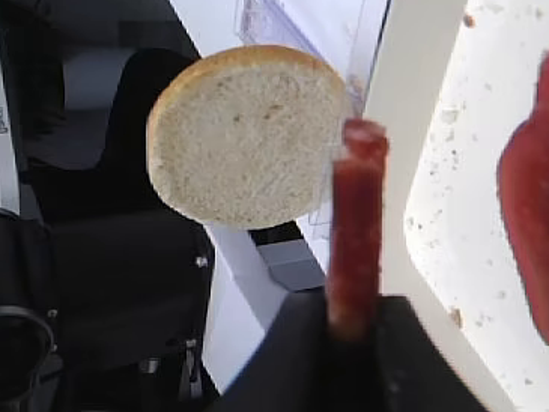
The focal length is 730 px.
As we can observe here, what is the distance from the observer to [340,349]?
0.110 meters

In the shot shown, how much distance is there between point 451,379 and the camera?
9.0 centimetres

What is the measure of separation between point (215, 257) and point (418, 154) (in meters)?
0.210

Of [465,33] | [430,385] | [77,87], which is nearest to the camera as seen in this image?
[430,385]

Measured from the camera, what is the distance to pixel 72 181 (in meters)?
1.715

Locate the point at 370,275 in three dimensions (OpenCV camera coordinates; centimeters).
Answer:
(1.4, 1.0, 10.9)

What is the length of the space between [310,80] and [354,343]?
0.185 meters

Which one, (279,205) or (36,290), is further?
(36,290)

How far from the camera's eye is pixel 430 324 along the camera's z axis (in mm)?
263

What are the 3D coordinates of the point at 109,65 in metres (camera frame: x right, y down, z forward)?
(-0.492, -0.423, 2.241)

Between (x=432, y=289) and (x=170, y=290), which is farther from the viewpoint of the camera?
(x=170, y=290)

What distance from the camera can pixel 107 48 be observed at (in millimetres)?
2230

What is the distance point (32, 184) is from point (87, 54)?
148.3 centimetres

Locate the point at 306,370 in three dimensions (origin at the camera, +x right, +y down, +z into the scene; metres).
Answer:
(0.004, 0.021, 0.095)

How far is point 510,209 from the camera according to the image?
18.3cm

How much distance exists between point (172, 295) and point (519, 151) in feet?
1.069

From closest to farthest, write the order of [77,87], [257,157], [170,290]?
[257,157], [170,290], [77,87]

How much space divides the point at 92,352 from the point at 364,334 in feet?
1.281

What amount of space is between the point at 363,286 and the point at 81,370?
0.411 metres

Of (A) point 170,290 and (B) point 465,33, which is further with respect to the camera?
(A) point 170,290

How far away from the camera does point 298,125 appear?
29.3 cm

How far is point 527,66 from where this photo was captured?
0.686 feet

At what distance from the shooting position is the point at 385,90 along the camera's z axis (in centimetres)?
25.1
